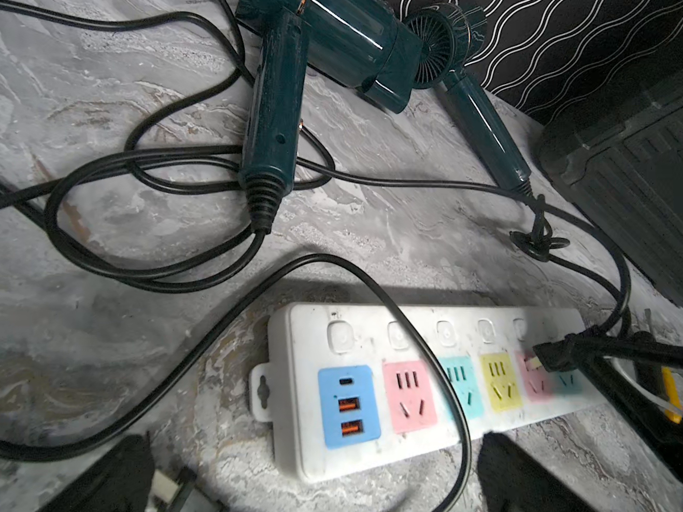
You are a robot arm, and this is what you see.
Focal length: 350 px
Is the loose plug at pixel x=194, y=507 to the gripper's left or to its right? left
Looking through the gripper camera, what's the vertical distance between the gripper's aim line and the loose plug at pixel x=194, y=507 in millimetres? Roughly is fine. down: 53
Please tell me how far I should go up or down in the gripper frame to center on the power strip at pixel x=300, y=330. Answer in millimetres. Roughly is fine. down: 22
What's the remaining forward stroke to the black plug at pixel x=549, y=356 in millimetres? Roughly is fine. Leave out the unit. 129
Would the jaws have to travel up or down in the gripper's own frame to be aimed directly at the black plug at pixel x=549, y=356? down
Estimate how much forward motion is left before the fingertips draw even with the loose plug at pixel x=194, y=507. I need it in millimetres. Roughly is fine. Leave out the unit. 17
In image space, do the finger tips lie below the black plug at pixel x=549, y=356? yes
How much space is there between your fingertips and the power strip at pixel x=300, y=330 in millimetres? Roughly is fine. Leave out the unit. 83
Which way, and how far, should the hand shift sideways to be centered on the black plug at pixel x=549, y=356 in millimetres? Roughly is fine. right: 165
